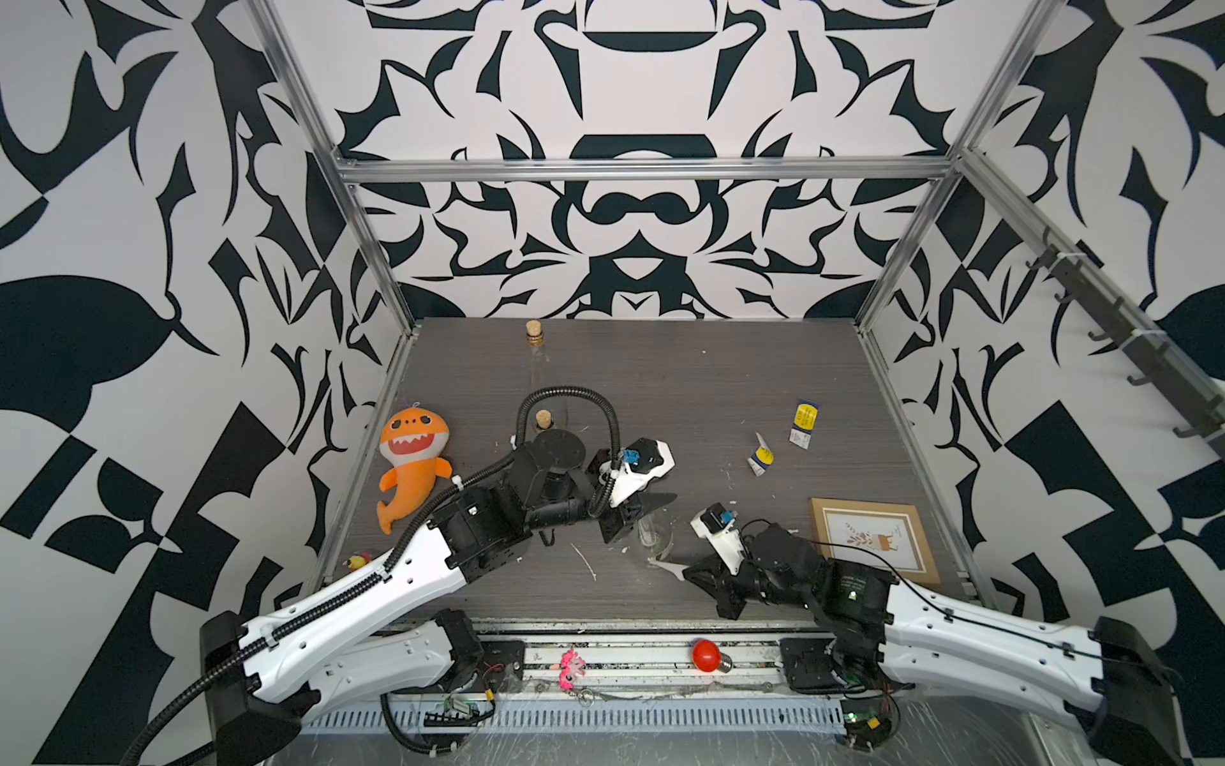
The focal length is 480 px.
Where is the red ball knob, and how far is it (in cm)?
(706, 654), 73.9 cm
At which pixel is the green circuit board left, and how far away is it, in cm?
(458, 711), 69.4 cm
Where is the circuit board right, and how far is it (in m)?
(867, 722), 0.717 m
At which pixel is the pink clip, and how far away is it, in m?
(570, 667), 0.751 m
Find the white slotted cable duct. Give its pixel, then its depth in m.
(760, 714), 0.722 m
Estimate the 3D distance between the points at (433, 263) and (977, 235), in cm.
112.4
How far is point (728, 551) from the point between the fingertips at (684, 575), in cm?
10.9
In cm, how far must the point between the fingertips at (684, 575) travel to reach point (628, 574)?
13.0
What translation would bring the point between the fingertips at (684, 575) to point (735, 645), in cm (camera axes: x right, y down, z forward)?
8.7, 12.5, 2.8
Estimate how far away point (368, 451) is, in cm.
105.3
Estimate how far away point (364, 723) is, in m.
0.710
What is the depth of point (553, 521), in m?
0.541
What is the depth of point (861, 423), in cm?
105.4
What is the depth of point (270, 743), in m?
0.416
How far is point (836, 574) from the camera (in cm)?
61.6
